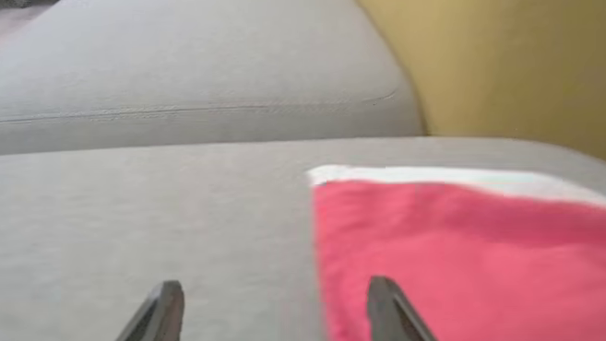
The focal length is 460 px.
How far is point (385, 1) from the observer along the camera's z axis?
75.9cm

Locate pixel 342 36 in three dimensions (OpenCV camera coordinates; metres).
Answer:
(0.048, -0.167, 0.624)

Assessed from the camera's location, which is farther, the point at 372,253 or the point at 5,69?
the point at 5,69

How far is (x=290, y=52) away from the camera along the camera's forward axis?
0.558 metres

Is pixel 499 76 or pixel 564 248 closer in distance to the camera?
pixel 564 248

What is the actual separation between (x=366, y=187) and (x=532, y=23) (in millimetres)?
322

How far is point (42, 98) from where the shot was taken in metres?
0.482

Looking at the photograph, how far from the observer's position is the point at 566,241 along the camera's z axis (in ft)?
0.587

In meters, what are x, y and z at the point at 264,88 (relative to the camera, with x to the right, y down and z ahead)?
(-0.042, -0.084, 0.499)

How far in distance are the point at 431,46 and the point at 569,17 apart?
0.500 ft

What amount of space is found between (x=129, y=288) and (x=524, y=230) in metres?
0.166

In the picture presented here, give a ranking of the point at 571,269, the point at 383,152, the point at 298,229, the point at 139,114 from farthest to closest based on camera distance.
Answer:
the point at 139,114
the point at 383,152
the point at 298,229
the point at 571,269

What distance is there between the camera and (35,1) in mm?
2414

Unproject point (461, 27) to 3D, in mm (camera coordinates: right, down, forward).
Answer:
(153, -137, 487)

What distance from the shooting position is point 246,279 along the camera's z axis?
20.2 cm

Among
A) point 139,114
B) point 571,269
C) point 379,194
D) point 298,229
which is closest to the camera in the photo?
point 571,269

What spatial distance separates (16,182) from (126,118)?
207 mm

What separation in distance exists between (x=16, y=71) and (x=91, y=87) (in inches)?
4.23

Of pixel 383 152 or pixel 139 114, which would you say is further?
pixel 139 114

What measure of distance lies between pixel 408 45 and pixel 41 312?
1.799 ft

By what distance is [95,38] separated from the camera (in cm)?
57.8

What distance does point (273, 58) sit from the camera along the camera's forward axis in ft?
1.774

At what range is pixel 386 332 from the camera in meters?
0.089
